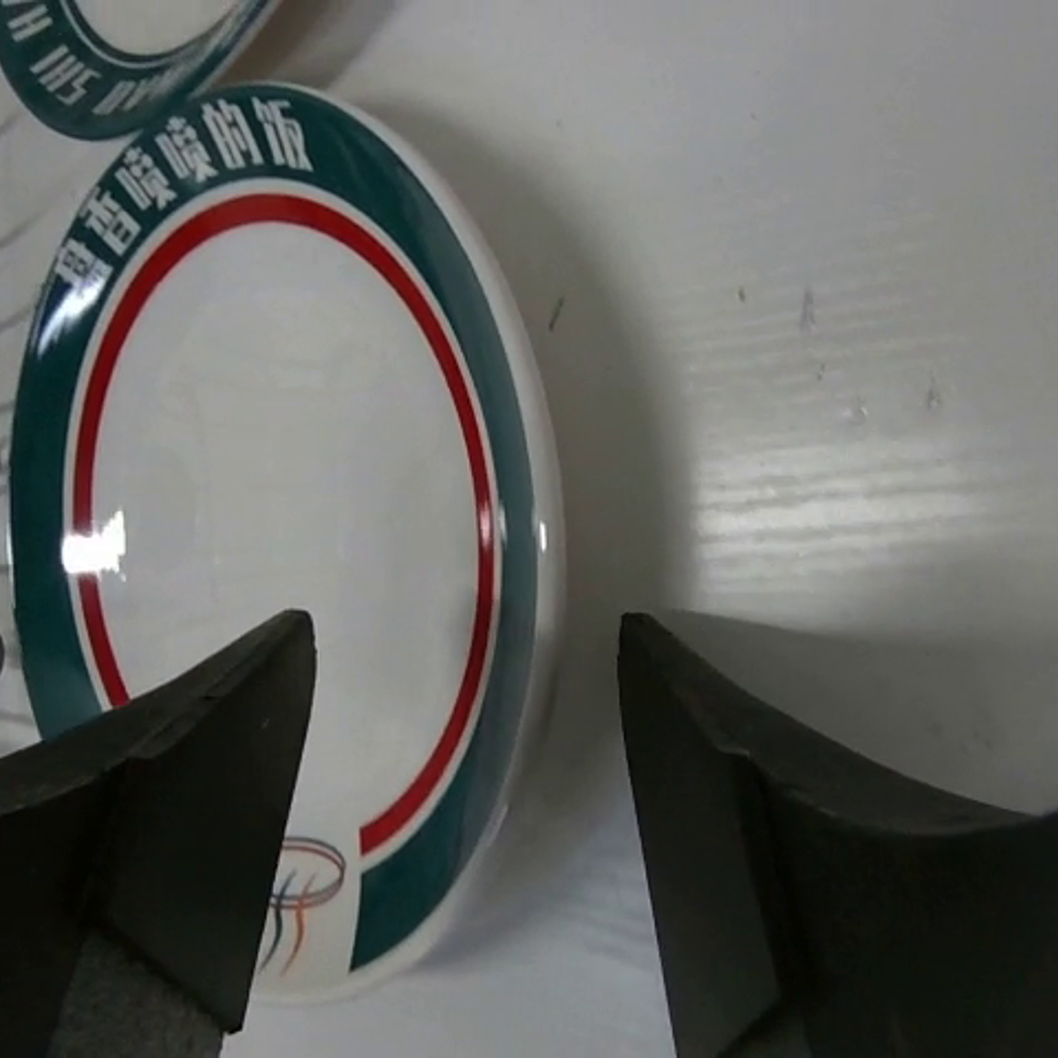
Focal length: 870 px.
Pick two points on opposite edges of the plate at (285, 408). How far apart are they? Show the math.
Actual size ≈ 18.5 cm
Edges: (253, 87), (320, 997)
Size in the image = sqrt((320 - 253)^2 + (997 - 87)^2) = 912 px
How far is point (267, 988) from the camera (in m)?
0.184
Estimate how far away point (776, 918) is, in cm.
6.4
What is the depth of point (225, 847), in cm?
10.2
